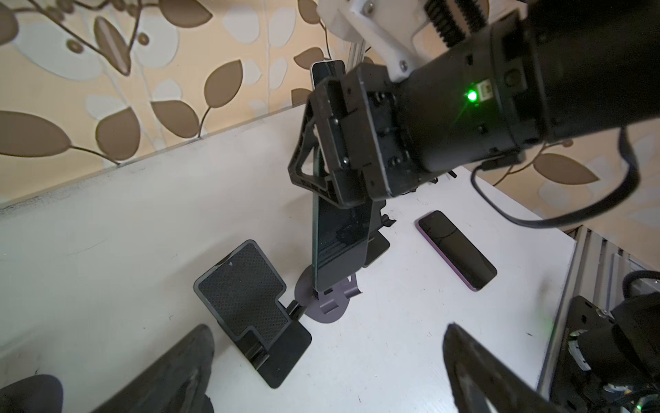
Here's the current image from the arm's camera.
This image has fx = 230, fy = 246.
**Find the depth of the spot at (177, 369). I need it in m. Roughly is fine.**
Roughly 0.07 metres.

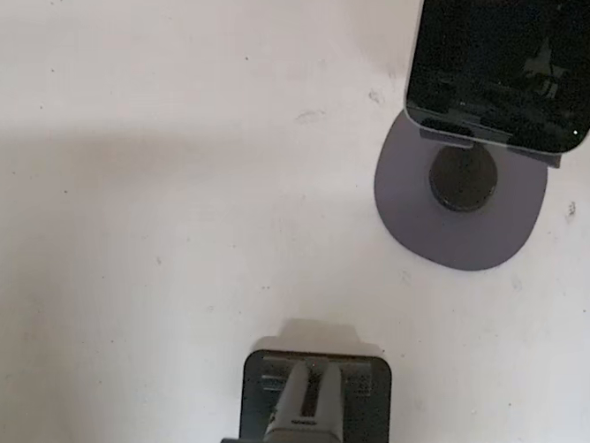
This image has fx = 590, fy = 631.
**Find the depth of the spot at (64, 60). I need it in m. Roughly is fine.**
Roughly 0.32 metres.

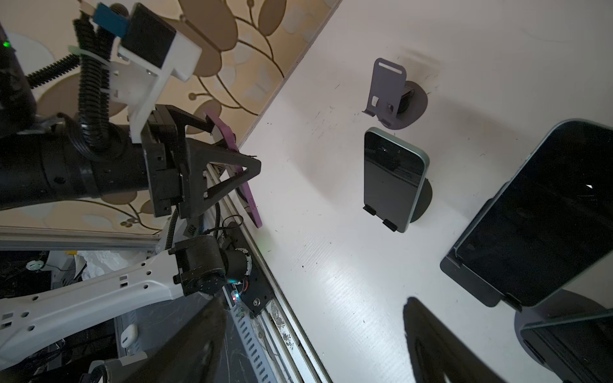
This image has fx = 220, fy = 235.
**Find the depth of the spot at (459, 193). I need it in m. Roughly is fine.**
Roughly 0.30 metres.

